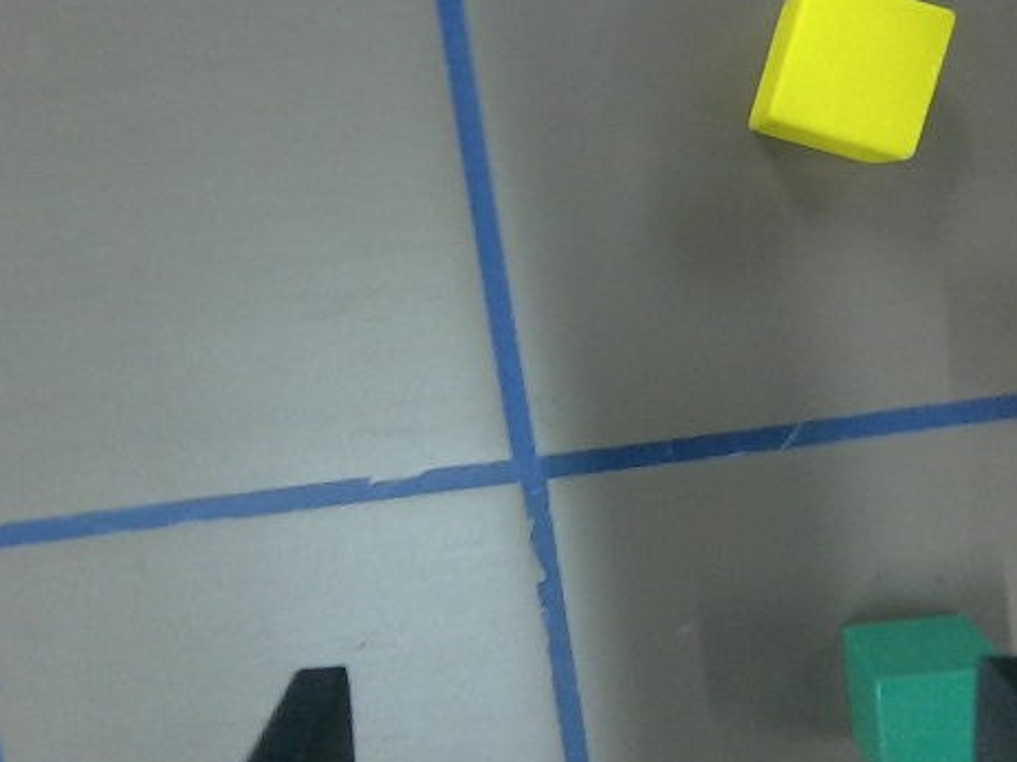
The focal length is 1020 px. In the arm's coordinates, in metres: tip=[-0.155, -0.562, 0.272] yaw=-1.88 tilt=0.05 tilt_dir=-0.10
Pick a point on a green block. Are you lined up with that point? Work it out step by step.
Green block: at (910, 666)
Spot straight below the gripper: (620, 428)
Error right in the picture ≈ 0.100 m
Error up in the picture ≈ -0.080 m
Picture right, in the arm's axes = (cos(yaw), sin(yaw)) = (cos(-1.88), sin(-1.88)) = (-0.304, -0.953)
Picture up, in the arm's axes = (-sin(yaw), cos(yaw)) = (0.953, -0.304)
Move = error right × picture right + error up × picture up = 0.100 × (-0.304, -0.953) + (-0.080) × (0.953, -0.304) = (-0.107, -0.071) m
New position = tip + move = (-0.155, -0.562) + (-0.107, -0.071) = (-0.262, -0.633) m
Distance to move = √((-0.107)² + (-0.071)²) = 0.128 m
Lined up (within 0.02 m)? 0.128 ≥ 0.02, so no
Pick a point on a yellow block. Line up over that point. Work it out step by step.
Yellow block: at (857, 56)
Spot straight below the gripper: (620, 428)
Error right in the picture ≈ 0.076 m
Error up in the picture ≈ 0.129 m
Picture right, in the arm's axes = (cos(yaw), sin(yaw)) = (cos(-1.88), sin(-1.88)) = (-0.304, -0.953)
Picture up, in the arm's axes = (-sin(yaw), cos(yaw)) = (0.953, -0.304)
Move = error right × picture right + error up × picture up = 0.076 × (-0.304, -0.953) + 0.129 × (0.953, -0.304) = (0.100, -0.112) m
New position = tip + move = (-0.155, -0.562) + (0.100, -0.112) = (-0.055, -0.674) m
Distance to move = √(0.100² + (-0.112)²) = 0.150 m
Already lined up (within 0.02 m)? 0.150 ≥ 0.02, so no
